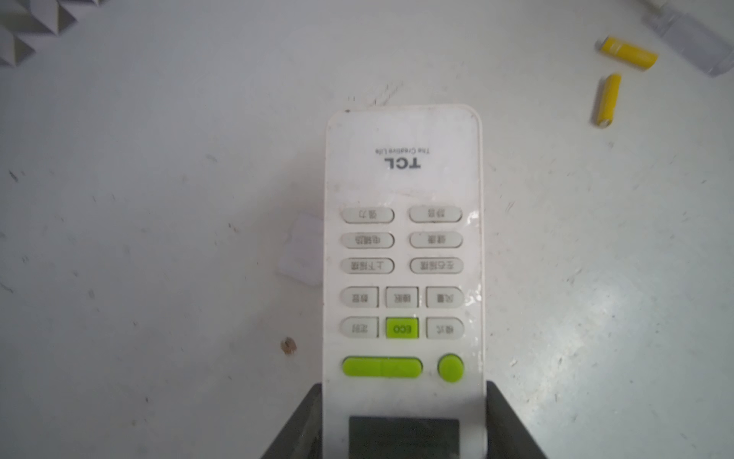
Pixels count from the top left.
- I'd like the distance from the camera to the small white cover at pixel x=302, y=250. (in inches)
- 7.8 inches
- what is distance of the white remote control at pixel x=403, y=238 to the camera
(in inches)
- 3.4 inches
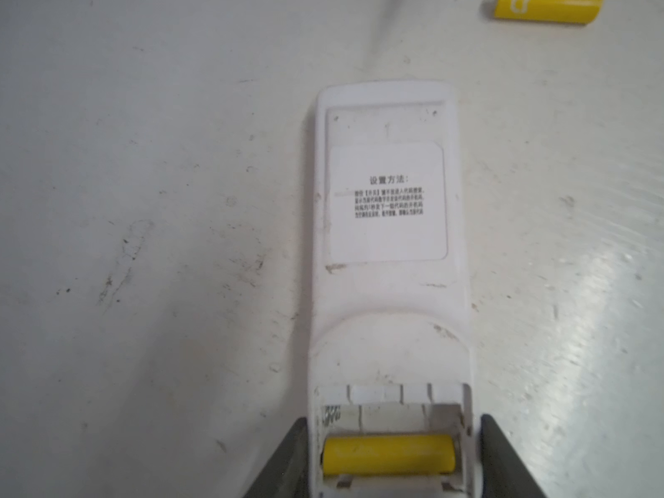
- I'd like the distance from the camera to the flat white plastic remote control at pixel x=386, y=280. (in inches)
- 3.8 inches
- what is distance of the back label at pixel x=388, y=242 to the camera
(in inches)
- 3.9 inches
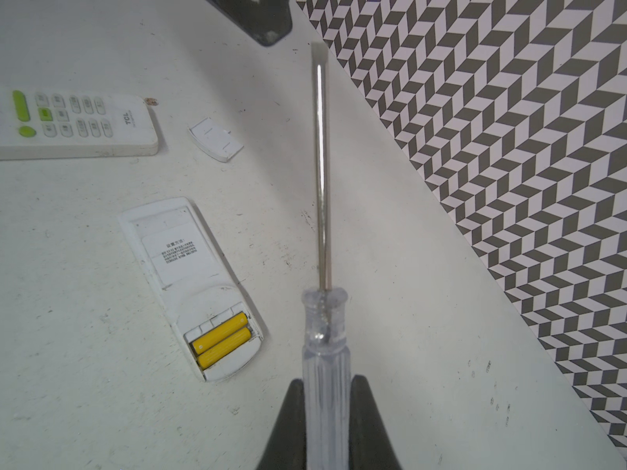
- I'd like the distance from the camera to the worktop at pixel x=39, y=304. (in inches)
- 6.9 inches
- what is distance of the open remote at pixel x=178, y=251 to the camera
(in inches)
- 8.6 inches
